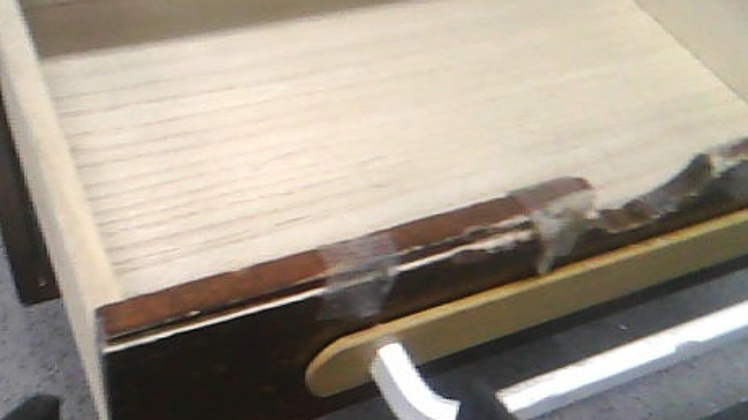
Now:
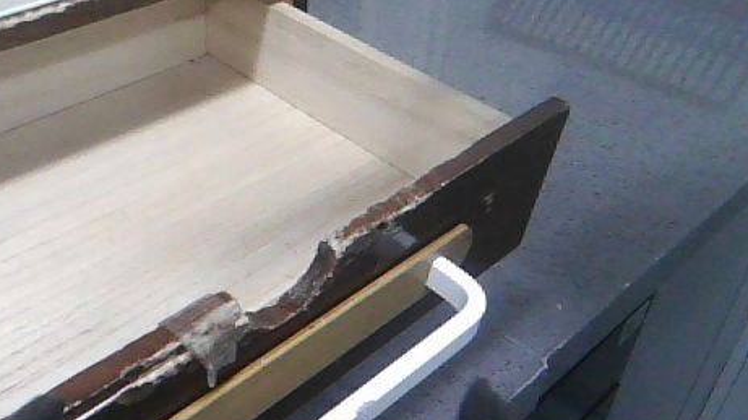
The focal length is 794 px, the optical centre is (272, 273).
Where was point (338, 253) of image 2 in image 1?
[715, 172]
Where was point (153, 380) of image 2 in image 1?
[488, 248]
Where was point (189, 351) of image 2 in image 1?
[533, 229]
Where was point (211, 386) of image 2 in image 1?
[537, 273]
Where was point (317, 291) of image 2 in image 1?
[673, 206]
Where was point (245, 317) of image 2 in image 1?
[594, 212]
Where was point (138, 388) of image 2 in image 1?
[472, 252]
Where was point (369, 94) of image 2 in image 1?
[747, 11]
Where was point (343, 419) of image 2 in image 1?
[658, 350]
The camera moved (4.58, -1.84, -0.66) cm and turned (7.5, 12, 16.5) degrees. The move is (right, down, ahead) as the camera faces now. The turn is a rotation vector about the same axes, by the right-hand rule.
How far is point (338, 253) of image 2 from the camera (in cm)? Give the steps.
In image 1: (715, 172)
Lens distortion: small
Corrected for the turn = (715, 172) rotated by (-7.5, -12, -16.5) degrees = (487, 192)
Disparity in x = 487 - 338 = 149 px
Pixels from centre = 487 - 272 = 215 px
Depth = (focal length · move right - pixels from centre · move ahead) / disparity = (794 · 4.58 - 215 · (-0.66)) / 149 = (3636.52 - (-141.9)) / 149 = 3778.42 / 149 = 25.4 cm
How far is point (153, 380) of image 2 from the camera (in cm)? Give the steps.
In image 1: (488, 248)
Lens distortion: small
Corrected for the turn = (488, 248) rotated by (-7.5, -12, -16.5) degrees = (318, 315)
Disparity in x = 318 - 153 = 165 px
Pixels from centre = 318 - 272 = 46 px
Depth = (focal length · move right - pixels from centre · move ahead) / disparity = (794 · 4.58 - 46 · (-0.66)) / 165 = (3636.52 - (-30.36)) / 165 = 3666.88 / 165 = 22.2 cm
